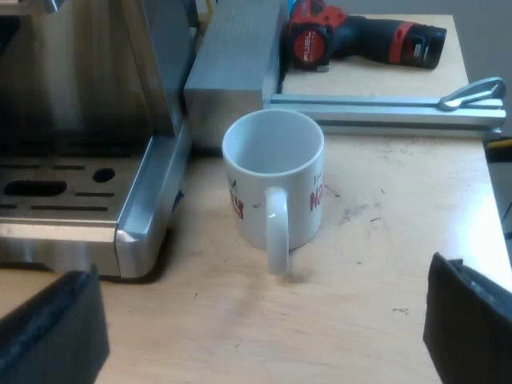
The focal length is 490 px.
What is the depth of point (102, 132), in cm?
46.4
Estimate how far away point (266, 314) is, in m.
0.39
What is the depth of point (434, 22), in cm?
66.8
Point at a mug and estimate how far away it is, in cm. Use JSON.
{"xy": [274, 180], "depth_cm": 36.3}
